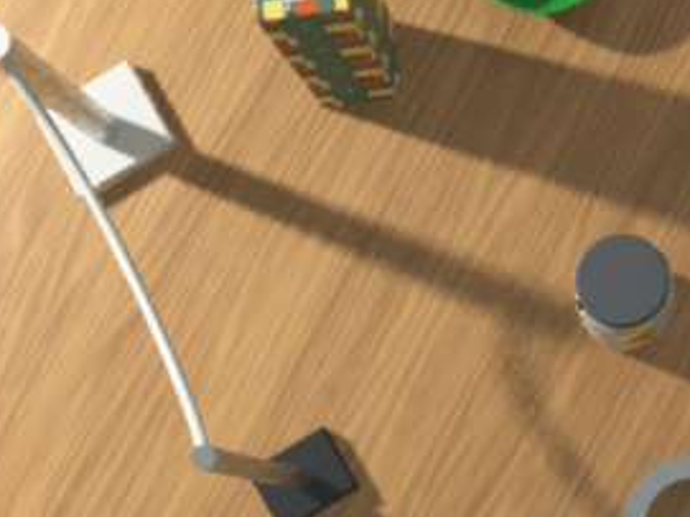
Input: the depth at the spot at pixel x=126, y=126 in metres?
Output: 1.31
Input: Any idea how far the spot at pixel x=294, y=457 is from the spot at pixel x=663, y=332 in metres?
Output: 0.31
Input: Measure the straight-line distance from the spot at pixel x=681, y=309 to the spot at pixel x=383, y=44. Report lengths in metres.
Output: 0.31
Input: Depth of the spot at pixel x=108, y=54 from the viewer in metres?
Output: 1.35
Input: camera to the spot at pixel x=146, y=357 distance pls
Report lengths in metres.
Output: 1.29
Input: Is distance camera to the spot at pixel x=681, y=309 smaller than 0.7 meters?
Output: No
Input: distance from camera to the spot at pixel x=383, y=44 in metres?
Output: 1.22
